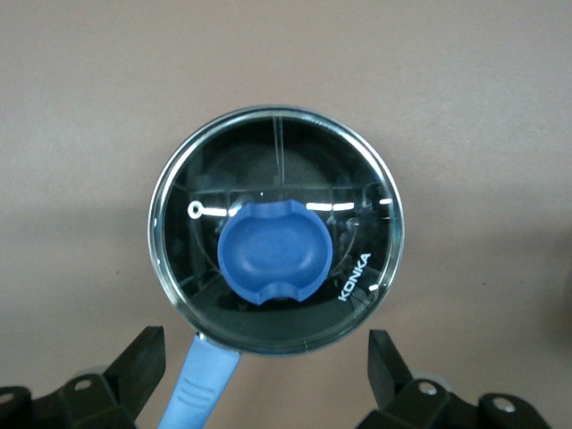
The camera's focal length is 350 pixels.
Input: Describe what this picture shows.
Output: A round pan with a clear lid sits on a plain beige surface, with two black gripper fingers reaching in from the bottom corners.
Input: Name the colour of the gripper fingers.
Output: Black
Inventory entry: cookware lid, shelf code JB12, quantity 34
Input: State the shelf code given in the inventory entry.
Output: JB12
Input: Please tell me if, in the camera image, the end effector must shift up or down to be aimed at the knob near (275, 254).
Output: up
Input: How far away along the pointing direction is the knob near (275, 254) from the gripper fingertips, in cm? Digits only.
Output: 3
